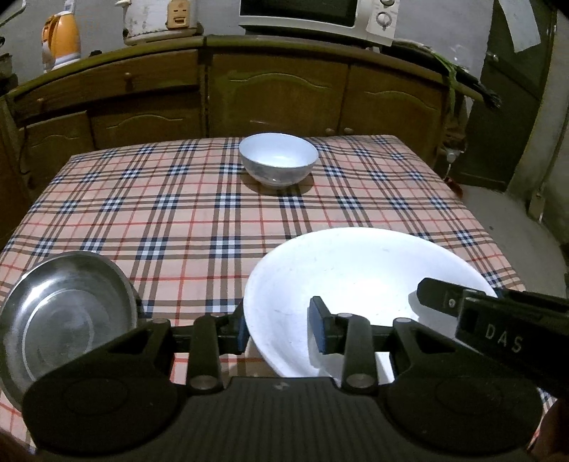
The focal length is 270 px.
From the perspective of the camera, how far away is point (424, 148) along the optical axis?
78.2 centimetres

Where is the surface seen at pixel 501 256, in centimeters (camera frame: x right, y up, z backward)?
(40.1, -2.5, -36.6)

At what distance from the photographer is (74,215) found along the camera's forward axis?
348mm

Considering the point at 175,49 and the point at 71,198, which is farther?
the point at 175,49

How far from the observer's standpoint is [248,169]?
404 mm

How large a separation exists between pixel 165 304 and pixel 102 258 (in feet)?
0.320

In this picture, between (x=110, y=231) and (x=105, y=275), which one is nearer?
(x=105, y=275)

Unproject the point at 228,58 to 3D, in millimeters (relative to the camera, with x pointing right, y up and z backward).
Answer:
(-144, 477, -559)

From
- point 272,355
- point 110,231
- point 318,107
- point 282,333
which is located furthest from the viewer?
point 318,107

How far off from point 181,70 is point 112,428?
74.1 cm

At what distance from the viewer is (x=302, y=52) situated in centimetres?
56.4

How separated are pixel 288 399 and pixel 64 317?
1.044 ft

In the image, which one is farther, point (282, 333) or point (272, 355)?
point (282, 333)

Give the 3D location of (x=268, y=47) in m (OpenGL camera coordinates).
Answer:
(-0.038, 0.501, -0.549)

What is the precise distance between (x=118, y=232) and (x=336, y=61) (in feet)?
2.156

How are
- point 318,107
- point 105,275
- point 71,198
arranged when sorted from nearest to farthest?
point 105,275 → point 71,198 → point 318,107

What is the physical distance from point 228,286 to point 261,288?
0.161 m

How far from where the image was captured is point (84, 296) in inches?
9.79

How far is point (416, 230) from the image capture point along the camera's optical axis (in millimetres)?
402

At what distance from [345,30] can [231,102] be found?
15.80 inches

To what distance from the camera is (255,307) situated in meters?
0.130

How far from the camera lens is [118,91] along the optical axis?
54.5 cm

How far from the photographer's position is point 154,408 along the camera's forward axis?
0.046m
